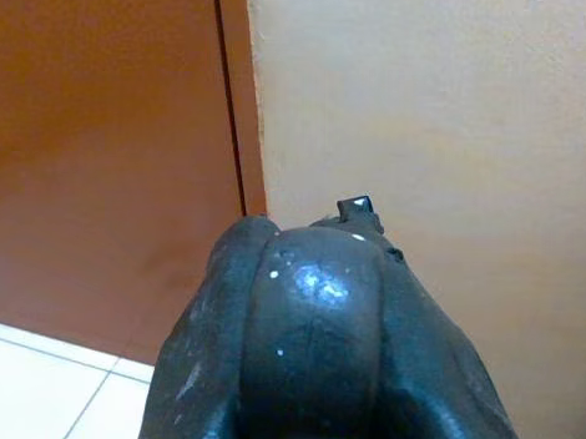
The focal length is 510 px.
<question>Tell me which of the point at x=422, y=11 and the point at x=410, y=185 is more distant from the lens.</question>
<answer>The point at x=410, y=185 lies farther out.</answer>
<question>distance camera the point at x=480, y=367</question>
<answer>I'd say 7 cm.</answer>
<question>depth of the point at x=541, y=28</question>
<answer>About 43 cm.</answer>
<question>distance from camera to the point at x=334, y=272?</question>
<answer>About 6 cm.</answer>
